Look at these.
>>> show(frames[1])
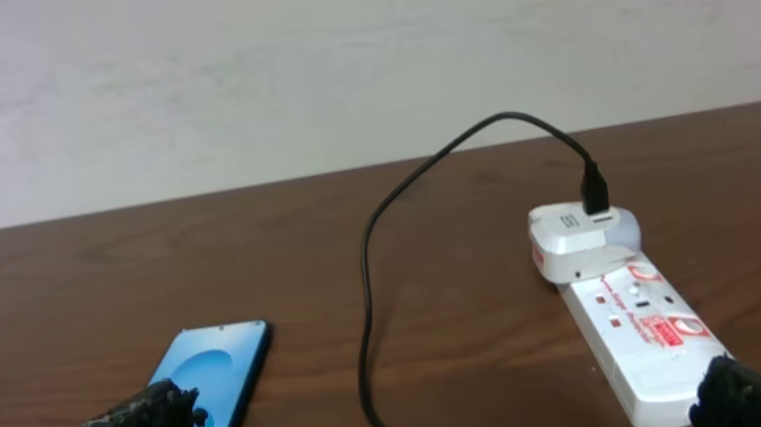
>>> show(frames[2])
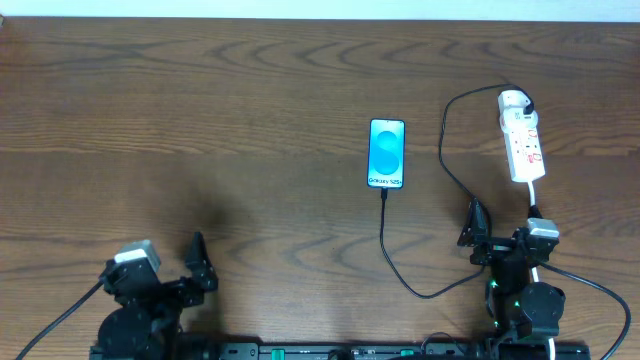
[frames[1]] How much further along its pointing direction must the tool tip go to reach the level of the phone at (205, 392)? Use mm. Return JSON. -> {"result_mm": 174}
